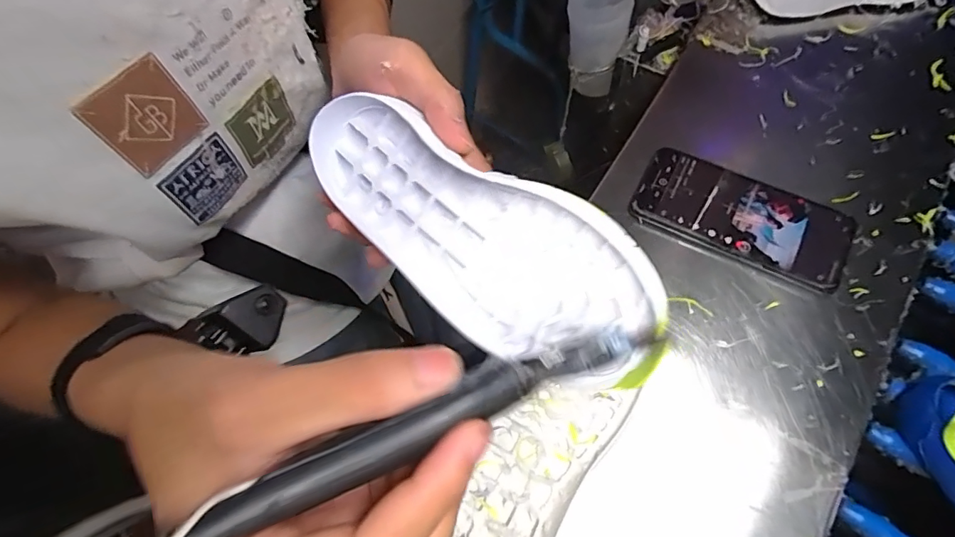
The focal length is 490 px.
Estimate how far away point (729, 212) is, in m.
0.38
